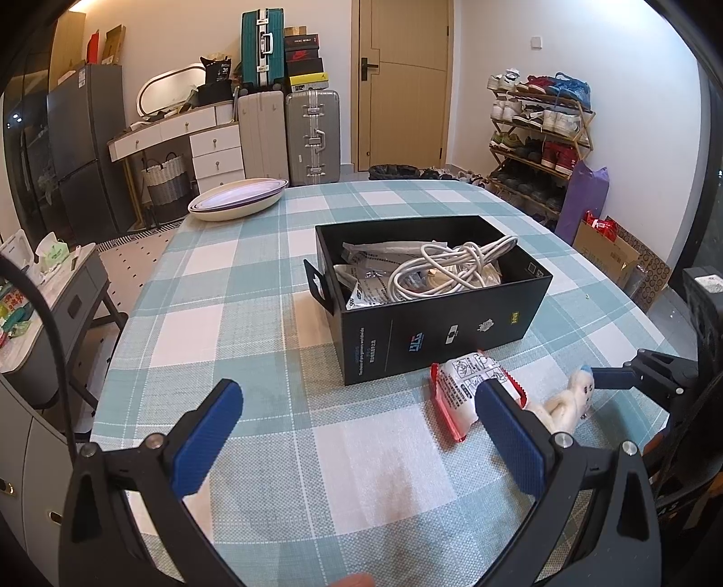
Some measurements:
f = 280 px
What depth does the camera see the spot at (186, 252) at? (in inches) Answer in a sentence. Measured from the camera, the spot at (186, 252) is 14.0 inches away.
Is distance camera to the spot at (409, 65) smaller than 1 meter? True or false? False
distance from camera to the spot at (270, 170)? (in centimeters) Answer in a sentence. From where the picture was taken, the spot at (270, 170) is about 166.2 centimeters away.
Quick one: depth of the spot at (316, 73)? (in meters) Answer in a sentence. The distance from the camera to the spot at (316, 73) is 1.376 meters.
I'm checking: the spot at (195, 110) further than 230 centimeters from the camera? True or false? False
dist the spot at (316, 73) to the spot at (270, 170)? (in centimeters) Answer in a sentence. distance from the spot at (316, 73) to the spot at (270, 170) is roughly 76.5 centimeters
